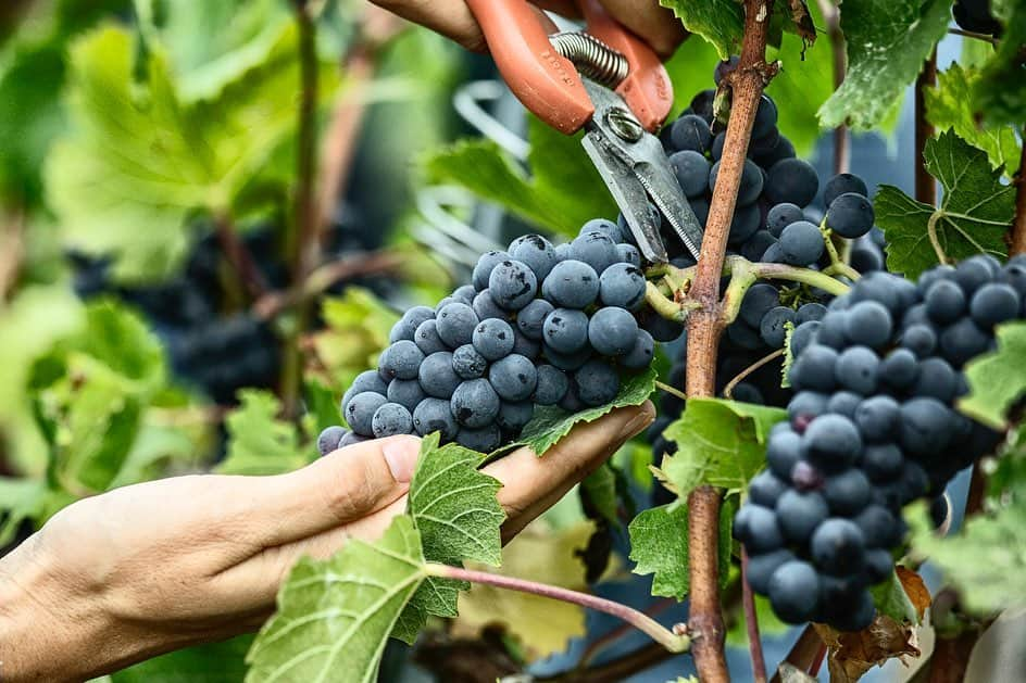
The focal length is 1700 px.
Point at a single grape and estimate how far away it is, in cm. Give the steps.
Pixel: (795, 592)
Opposite edges: (795, 560), (795, 622)
Span in the image = 622 - 560 = 62 px
True span ~ 1.5 cm
Depth = focal length * true span / span in the image = 1700 * 1.5 / 62 = 41.1 cm
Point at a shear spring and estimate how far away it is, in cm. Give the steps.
Pixel: (591, 57)
Opposite edges: (552, 35), (625, 77)
Span in the image = sqrt((625 - 552)**2 + (77 - 35)**2) = 84 px
True span ~ 2.6 cm
Depth = focal length * true span / span in the image = 1700 * 2.6 / 84 = 52.6 cm
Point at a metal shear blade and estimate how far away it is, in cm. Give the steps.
Pixel: (638, 175)
Opposite edges: (586, 79), (697, 257)
Span in the image = sqrt((697 - 586)**2 + (257 - 79)**2) = 210 px
True span ~ 6.2 cm
Depth = focal length * true span / span in the image = 1700 * 6.2 / 210 = 50.2 cm
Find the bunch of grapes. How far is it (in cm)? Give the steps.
Pixel: (871, 432)
Opposite edges: (776, 611), (975, 256)
Span in the image = sqrt((975 - 776)**2 + (611 - 256)**2) = 407 px
True span ~ 9.7 cm
Depth = focal length * true span / span in the image = 1700 * 9.7 / 407 = 40.5 cm
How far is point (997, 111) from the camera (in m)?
0.42
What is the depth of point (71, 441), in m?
0.77
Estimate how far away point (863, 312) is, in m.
0.41
